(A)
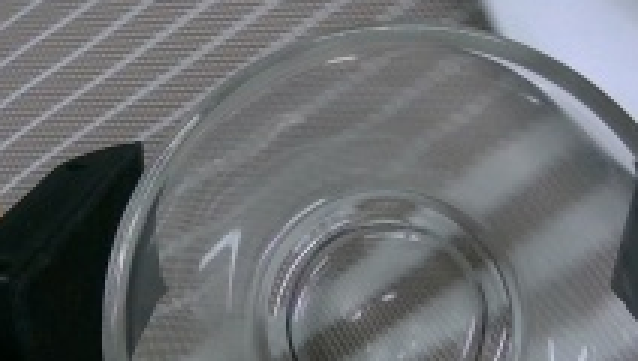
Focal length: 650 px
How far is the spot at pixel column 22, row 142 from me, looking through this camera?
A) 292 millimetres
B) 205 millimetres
B)

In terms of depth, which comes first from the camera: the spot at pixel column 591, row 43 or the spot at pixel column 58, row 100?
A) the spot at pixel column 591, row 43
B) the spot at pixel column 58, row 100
A)

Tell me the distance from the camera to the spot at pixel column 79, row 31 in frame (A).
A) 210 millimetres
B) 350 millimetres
A)

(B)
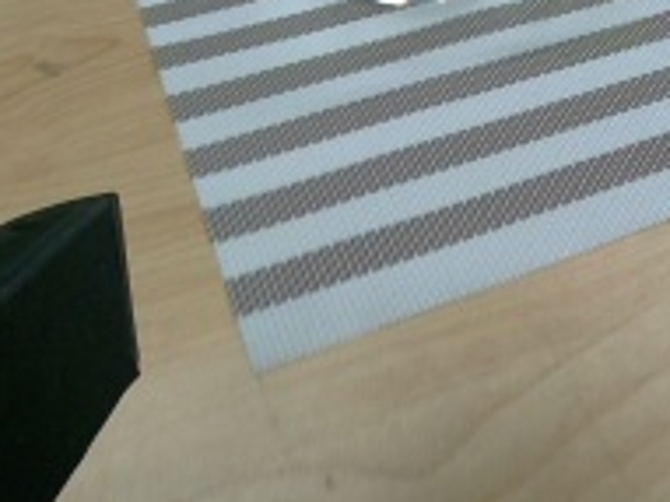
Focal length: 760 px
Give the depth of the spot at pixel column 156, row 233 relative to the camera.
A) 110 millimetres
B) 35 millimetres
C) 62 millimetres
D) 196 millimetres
D)

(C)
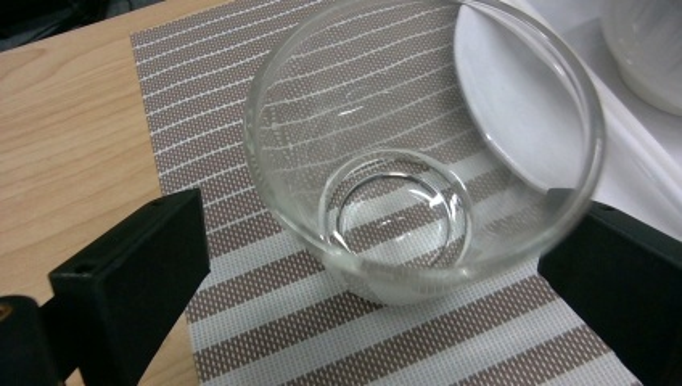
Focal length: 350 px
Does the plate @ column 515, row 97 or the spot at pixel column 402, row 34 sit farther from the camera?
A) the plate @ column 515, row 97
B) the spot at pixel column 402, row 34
B)

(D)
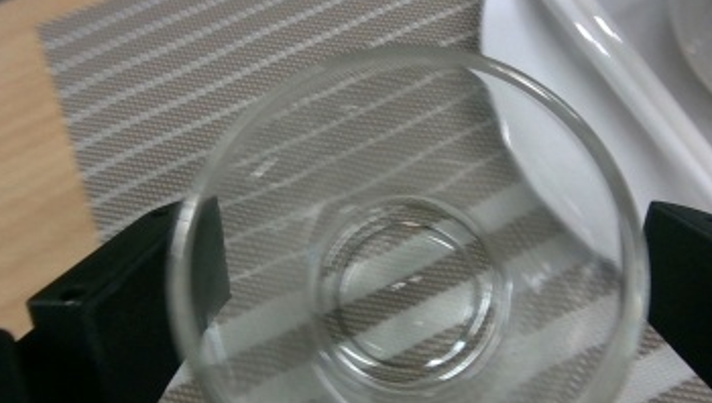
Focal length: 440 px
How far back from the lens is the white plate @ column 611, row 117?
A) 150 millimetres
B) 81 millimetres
A)

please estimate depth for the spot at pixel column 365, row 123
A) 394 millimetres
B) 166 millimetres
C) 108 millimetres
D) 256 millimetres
B)

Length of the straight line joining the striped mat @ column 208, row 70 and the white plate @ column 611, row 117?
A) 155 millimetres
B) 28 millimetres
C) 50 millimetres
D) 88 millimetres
A)

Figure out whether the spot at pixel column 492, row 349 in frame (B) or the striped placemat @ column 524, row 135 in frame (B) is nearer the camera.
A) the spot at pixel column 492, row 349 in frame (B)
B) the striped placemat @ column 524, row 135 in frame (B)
A)

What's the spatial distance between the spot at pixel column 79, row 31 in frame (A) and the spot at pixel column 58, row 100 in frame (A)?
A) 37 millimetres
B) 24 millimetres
B)

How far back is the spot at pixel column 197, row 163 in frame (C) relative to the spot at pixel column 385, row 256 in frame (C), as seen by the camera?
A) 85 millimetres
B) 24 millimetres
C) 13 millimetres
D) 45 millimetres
B)

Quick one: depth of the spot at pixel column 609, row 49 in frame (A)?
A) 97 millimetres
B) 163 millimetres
B)

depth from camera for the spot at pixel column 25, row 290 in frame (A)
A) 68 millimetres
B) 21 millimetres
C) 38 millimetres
A)

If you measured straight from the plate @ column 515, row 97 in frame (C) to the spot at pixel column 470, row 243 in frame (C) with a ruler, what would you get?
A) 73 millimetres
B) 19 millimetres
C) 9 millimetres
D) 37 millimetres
A)

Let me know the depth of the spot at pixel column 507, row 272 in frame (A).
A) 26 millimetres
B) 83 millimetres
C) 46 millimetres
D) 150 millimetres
D)

